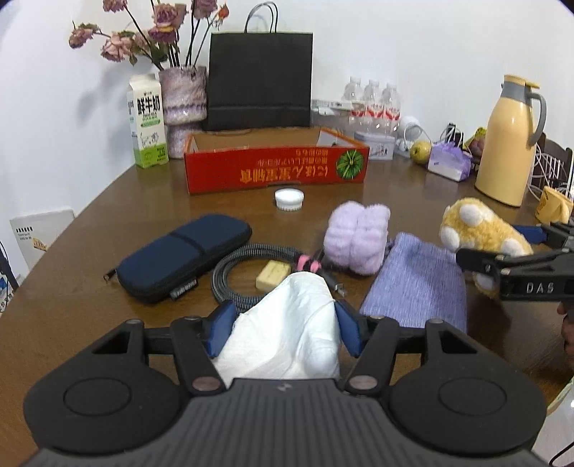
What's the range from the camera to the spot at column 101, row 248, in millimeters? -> 280 millimeters.
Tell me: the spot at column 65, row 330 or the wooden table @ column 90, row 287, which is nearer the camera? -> The spot at column 65, row 330.
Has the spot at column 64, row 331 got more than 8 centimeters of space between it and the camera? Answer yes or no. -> Yes.
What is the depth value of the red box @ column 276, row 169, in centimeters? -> 43.1 centimeters.
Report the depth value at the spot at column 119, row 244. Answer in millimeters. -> 289 millimeters.
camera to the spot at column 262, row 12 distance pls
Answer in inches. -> 21.4 inches.
